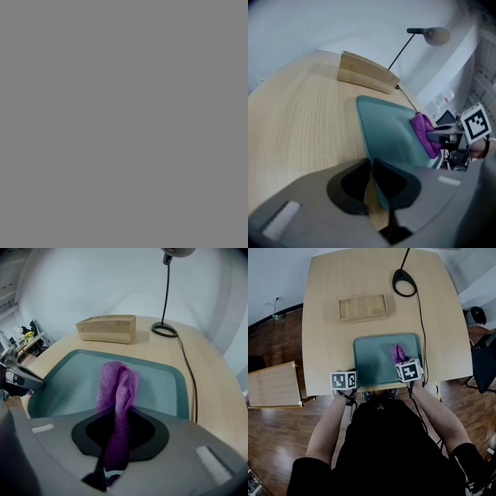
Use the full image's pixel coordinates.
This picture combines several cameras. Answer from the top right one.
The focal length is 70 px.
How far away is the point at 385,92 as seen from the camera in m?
0.296

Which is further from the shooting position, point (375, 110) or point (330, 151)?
point (375, 110)

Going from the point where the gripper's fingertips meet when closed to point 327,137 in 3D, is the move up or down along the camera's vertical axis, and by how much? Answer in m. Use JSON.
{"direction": "up", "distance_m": 0.032}

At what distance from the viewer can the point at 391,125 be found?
18.7 centimetres

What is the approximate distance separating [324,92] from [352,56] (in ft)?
0.392

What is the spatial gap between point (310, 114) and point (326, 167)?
89 millimetres

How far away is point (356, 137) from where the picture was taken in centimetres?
12.0

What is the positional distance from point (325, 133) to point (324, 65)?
31.8 cm

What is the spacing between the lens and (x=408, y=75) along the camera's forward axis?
854mm

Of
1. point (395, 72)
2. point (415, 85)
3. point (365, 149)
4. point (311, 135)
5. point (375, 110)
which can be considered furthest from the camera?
point (415, 85)

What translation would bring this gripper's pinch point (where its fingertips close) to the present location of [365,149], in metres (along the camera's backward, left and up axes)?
(-0.005, 0.006, 0.010)

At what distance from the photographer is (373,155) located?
0.386 ft

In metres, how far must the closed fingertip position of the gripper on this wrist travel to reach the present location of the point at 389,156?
0.042

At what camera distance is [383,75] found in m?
0.224

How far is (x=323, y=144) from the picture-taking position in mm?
87

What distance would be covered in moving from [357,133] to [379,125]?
2.33 inches

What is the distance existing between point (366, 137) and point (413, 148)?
0.137 m

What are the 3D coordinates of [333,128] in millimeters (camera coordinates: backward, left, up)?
(-107, 62, -8)

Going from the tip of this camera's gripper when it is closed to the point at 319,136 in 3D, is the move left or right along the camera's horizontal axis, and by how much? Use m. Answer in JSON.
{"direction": "left", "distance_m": 0.071}

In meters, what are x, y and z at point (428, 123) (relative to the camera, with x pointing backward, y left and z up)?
(-0.217, -0.190, 0.002)

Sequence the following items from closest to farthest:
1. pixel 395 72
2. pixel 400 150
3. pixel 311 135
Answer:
1. pixel 311 135
2. pixel 400 150
3. pixel 395 72

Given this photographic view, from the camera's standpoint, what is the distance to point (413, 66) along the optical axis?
2.475ft

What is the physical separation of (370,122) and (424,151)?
0.191 m

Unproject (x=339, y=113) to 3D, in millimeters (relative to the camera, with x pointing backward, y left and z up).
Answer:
(-129, 62, 20)

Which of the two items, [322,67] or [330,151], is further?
[322,67]

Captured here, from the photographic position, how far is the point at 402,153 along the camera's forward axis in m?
0.152
